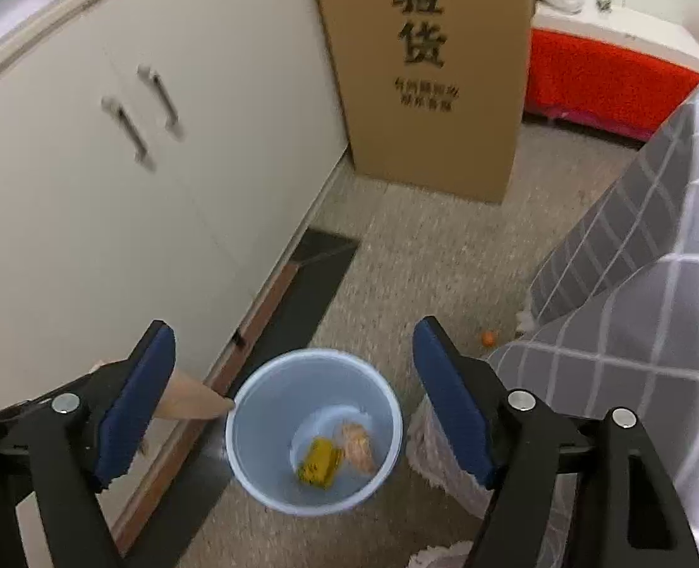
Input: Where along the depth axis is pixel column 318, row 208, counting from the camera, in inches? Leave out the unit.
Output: 41.1
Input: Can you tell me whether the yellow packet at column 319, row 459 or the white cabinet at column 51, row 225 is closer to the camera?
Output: white cabinet
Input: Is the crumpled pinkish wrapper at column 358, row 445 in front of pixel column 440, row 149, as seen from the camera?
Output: Yes.
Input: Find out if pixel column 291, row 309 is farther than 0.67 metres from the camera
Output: Yes.
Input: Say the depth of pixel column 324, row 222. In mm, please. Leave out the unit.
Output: 1037
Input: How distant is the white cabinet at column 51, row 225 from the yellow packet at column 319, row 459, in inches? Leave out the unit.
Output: 23.4
